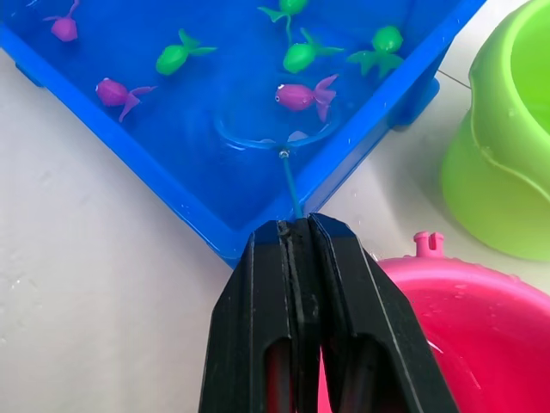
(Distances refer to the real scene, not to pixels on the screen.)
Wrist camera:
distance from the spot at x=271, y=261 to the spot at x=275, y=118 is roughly 0.160 metres
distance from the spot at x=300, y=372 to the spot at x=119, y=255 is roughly 0.189 metres
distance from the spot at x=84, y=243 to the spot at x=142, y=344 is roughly 0.079 metres
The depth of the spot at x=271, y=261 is 0.067 metres.
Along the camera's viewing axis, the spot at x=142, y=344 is 0.196 metres out.
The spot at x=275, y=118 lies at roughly 0.213 metres from the camera.
